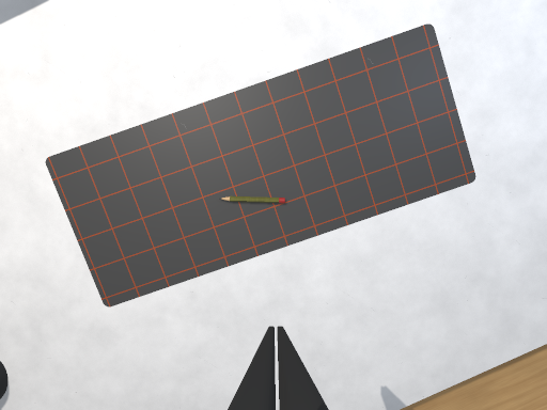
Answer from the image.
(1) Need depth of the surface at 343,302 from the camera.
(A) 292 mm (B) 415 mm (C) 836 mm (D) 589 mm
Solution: B
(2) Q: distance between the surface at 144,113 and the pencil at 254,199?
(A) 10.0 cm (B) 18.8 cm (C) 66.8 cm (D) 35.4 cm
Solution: B
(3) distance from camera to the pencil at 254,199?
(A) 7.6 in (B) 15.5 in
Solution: B
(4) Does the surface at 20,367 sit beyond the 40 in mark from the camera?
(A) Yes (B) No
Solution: B
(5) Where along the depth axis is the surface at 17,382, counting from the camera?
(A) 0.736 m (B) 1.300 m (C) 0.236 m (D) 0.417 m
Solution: D
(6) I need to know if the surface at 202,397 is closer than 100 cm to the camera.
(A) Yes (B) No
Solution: A
